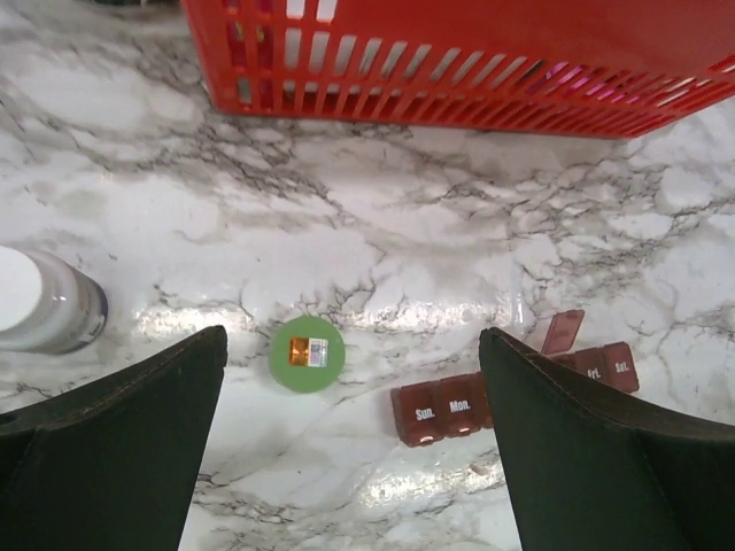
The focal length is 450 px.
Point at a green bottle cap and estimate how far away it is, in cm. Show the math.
Position in the image: (307, 347)
Opposite edges: (307, 316), (307, 392)
Apparent span = 392 − 316 = 76 px
Real span ≈ 4.8 cm
Depth = focal length × real span ÷ apparent span = 450 × 4.8 ÷ 76 = 28.4 cm
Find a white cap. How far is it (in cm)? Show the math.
Position in the image: (21, 280)
Opposite edges: (21, 253), (21, 323)
Apparent span = 323 − 253 = 70 px
Real span ≈ 3.1 cm
Depth = focal length × real span ÷ apparent span = 450 × 3.1 ÷ 70 = 19.9 cm
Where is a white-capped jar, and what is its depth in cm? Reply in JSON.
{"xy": [52, 304], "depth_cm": 20.6}
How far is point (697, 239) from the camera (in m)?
0.430
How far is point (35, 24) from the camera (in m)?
0.300
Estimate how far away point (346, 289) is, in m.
0.324
